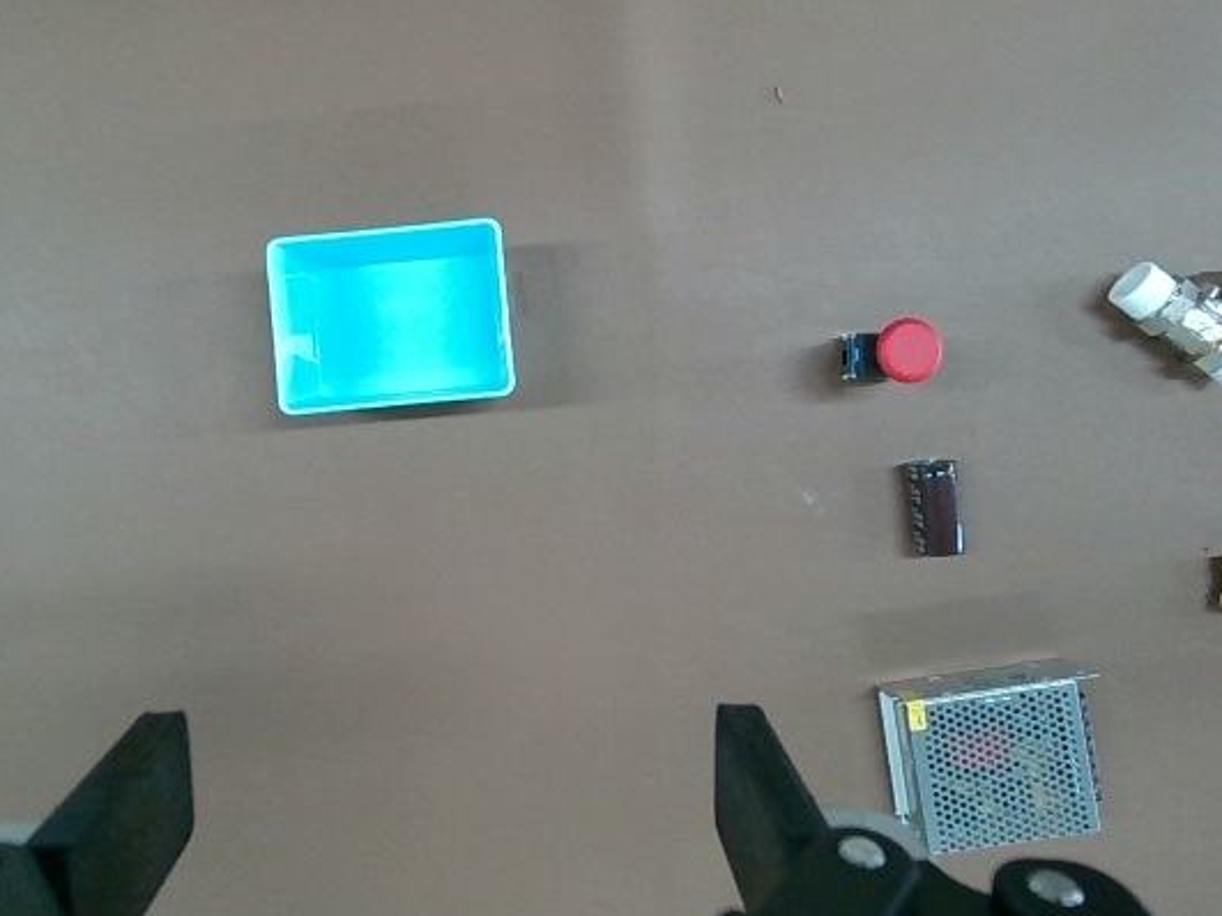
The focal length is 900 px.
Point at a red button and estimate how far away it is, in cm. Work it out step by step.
Location: (907, 348)
Edge pixels: (877, 350), (942, 350)
Apparent size = 942 - 877 = 65 px
Real size ≈ 3.9 cm
Distance = focal length * real size / apparent size = 900 * 3.9 / 65 = 54.0 cm
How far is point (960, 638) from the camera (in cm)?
59.7
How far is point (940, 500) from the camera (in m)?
0.584
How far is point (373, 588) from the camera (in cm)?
60.6
